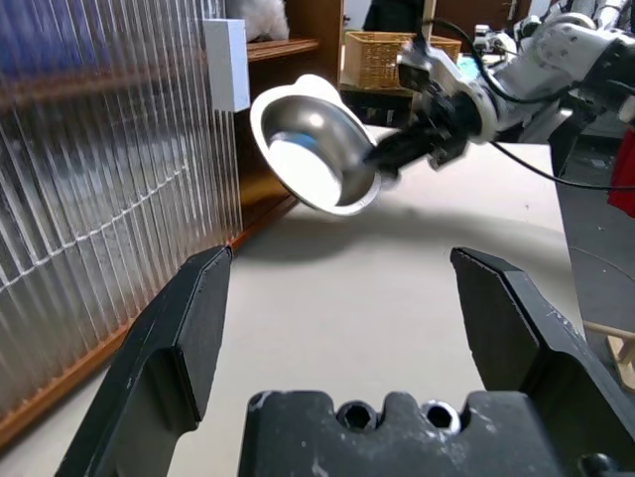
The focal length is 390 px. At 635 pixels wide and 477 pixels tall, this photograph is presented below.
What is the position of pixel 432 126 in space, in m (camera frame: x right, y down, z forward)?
(0.111, -0.112, 0.381)

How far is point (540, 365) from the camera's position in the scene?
0.070m

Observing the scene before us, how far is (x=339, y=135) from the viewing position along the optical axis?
1.333ft

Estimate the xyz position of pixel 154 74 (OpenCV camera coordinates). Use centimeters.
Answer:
(-9.4, -9.5, 22.1)

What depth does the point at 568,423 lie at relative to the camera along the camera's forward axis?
0.068m

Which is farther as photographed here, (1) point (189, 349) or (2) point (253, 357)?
(2) point (253, 357)

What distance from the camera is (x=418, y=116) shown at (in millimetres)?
391

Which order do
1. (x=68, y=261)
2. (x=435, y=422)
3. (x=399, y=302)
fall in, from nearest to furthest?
(x=435, y=422) < (x=68, y=261) < (x=399, y=302)

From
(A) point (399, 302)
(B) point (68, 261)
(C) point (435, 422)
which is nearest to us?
(C) point (435, 422)

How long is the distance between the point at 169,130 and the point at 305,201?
135 millimetres

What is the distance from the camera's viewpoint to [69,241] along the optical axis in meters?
0.197

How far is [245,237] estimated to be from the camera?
34.6cm

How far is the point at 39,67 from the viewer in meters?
0.168

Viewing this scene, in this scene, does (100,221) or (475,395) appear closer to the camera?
(475,395)

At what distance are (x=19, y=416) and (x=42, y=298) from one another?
0.193ft

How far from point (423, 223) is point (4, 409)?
0.356 m

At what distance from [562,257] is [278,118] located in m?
0.291

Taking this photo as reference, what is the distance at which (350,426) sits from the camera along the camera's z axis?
6.2 centimetres

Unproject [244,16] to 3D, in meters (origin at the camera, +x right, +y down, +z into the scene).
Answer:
(-0.053, -0.162, 0.278)

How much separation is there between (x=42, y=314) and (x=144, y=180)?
0.292ft

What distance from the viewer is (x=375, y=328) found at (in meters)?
0.272

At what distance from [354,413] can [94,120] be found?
0.199 metres

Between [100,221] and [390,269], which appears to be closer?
[100,221]
